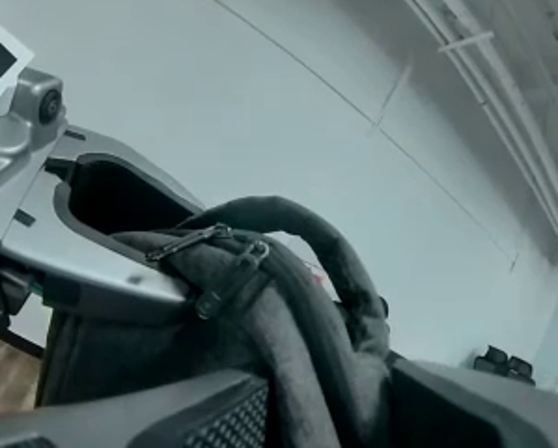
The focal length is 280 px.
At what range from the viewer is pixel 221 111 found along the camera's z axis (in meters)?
1.342

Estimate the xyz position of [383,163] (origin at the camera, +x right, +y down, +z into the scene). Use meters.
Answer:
(0.627, -0.376, 1.608)

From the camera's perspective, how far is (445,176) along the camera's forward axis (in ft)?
5.746

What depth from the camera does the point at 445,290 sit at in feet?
6.289

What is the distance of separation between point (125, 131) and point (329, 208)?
43.22 inches

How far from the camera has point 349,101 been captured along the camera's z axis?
58.83 inches

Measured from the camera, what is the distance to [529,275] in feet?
7.475

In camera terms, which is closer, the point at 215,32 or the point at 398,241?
the point at 215,32

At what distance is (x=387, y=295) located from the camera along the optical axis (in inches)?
69.32

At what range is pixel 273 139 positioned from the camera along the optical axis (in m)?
1.427

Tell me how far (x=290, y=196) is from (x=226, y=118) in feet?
1.671

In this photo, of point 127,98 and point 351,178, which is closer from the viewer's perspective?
point 127,98

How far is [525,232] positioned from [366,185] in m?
2.037

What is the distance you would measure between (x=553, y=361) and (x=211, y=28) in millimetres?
4530

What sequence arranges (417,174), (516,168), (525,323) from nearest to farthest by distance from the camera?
(417,174)
(516,168)
(525,323)

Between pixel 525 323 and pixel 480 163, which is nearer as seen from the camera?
pixel 480 163

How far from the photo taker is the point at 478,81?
4.341 ft

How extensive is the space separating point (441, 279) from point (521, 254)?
125.4 cm

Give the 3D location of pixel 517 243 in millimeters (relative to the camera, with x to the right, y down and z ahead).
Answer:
(2319, 199, 2135)

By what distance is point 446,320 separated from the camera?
1.977 m

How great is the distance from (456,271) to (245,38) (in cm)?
216.5

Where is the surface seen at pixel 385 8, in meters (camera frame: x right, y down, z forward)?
(0.616, -1.392, 1.445)

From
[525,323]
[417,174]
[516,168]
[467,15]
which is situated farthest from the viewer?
[525,323]
